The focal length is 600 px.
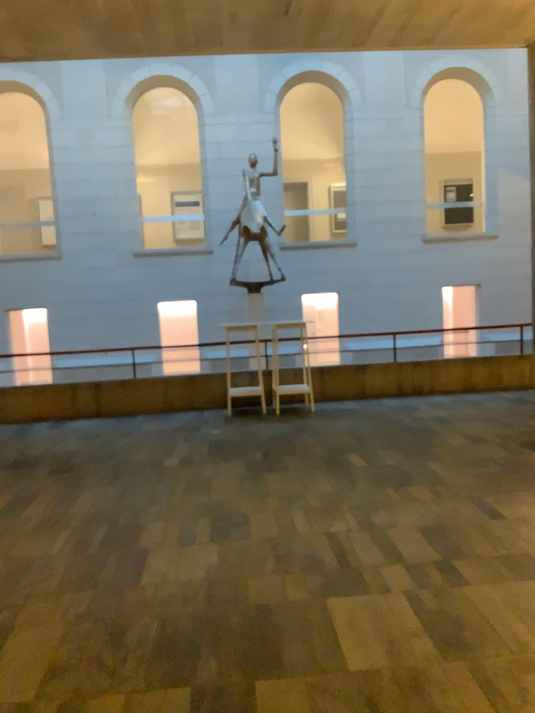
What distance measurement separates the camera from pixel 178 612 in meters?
2.92

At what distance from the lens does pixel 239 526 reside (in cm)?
396

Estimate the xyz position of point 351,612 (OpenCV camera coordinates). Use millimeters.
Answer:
(405, 1263, 2854)

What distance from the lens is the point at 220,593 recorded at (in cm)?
309

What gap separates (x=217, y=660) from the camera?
2551mm

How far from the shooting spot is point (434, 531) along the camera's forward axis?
3.74m

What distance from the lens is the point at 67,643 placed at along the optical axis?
2.71 metres

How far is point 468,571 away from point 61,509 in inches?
113

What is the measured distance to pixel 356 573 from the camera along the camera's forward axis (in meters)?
3.25

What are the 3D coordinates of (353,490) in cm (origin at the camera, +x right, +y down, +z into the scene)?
(67, 108, 455)

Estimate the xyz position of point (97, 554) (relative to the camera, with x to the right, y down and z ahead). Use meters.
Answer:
(-1.03, 1.25, 3.63)

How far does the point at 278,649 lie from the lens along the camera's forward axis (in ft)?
8.55

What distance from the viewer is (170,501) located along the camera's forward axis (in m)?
4.49

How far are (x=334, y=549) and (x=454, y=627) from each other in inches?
38.2
